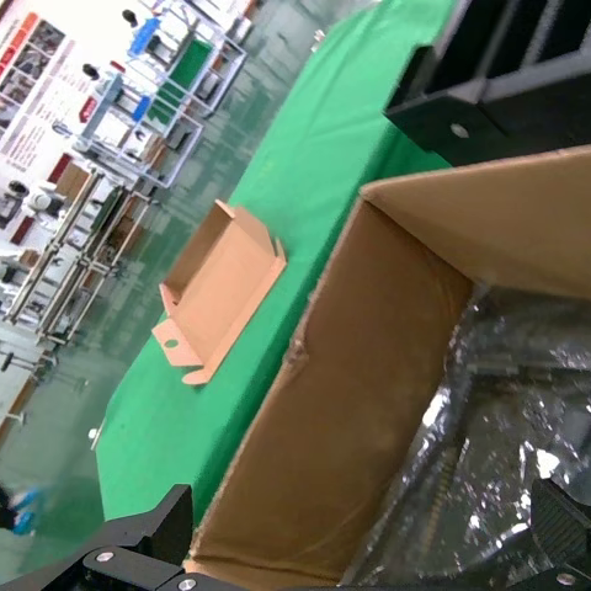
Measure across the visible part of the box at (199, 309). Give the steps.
Actual size ≈ 29.2 cm
Opposite edges: (167, 358), (258, 222)
Size in pixels = √((258 − 167)² + (358 − 222)²) = 164 px
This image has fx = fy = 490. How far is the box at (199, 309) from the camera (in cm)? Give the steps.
Depth = focal length × actual size / size in pixels = 490 × 29.2 / 164 = 87.2 cm
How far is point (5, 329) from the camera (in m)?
7.085
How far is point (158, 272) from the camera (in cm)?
501.2
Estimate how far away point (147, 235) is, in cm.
641.2
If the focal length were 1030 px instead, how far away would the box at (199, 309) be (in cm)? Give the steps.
Depth = focal length × actual size / size in pixels = 1030 × 29.2 / 164 = 183.4 cm
